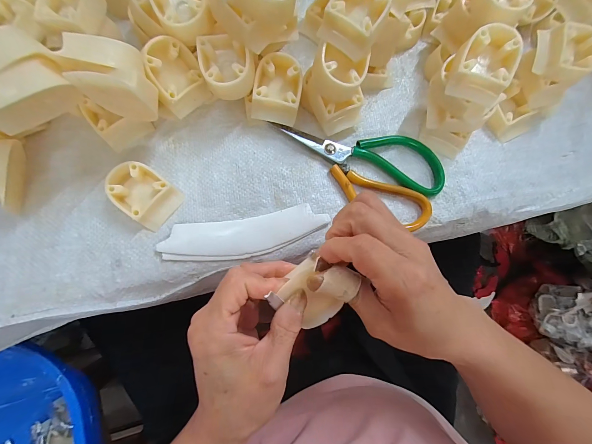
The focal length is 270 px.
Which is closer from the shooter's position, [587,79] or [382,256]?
[382,256]

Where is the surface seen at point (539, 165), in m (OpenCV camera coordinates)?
(0.269, -0.063, 0.303)

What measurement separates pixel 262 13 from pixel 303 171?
0.451 feet

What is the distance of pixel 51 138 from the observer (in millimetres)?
275

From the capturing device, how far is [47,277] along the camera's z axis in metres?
0.243

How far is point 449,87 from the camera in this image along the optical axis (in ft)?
0.824

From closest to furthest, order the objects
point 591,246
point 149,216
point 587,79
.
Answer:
point 149,216, point 587,79, point 591,246

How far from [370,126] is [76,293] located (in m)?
0.332

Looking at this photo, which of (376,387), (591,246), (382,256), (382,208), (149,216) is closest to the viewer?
(382,256)

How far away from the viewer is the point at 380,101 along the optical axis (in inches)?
12.13

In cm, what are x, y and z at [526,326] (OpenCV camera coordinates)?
(77.7, 35.3, 92.5)

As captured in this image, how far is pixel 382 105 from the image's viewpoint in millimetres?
308

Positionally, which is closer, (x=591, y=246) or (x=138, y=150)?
(x=138, y=150)

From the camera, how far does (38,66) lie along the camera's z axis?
0.637 feet

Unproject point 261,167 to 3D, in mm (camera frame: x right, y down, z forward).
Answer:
(-36, -57, 285)

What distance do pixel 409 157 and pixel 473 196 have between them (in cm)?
7.9

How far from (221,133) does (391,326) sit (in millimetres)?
241

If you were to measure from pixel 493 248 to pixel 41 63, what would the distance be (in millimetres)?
1272

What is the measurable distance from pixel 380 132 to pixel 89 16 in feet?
0.964

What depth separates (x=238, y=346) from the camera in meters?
0.167

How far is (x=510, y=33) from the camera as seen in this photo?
0.765ft

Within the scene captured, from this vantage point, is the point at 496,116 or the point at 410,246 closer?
the point at 410,246

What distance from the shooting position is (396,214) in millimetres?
287
